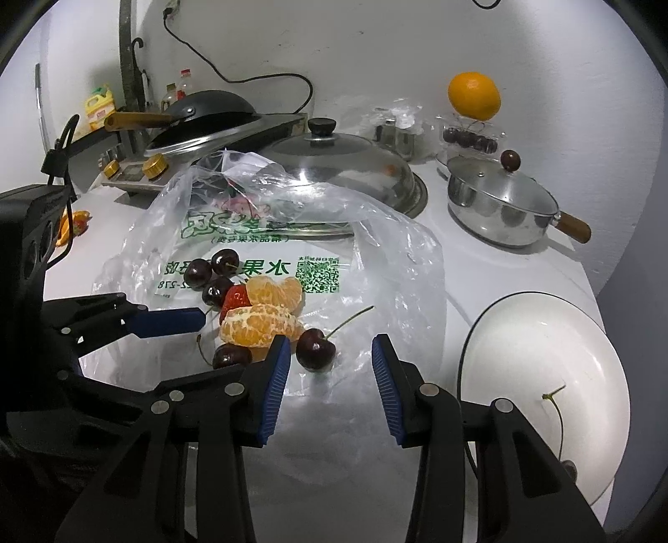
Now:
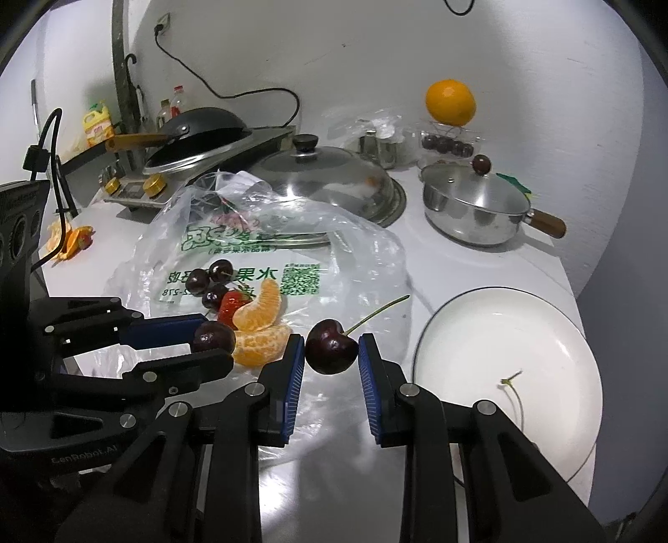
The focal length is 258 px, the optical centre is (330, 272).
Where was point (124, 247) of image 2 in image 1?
[121, 234]
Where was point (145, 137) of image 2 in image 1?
[147, 116]
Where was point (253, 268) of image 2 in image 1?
[262, 260]
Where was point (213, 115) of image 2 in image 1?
[221, 98]
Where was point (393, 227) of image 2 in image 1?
[419, 220]
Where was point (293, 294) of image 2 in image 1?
[309, 291]
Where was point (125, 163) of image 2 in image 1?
[127, 146]
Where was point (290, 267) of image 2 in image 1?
[305, 260]
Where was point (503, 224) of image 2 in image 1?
[532, 225]
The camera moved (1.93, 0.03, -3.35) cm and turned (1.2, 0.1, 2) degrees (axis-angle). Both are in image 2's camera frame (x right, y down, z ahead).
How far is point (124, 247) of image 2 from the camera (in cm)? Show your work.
In image 1: (121, 234)
Lens distortion: too large to triangulate
Estimated depth ≈ 35.5 cm
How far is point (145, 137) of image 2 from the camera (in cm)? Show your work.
In image 1: (147, 116)
Lens distortion: too large to triangulate
Estimated depth ≈ 33.9 cm
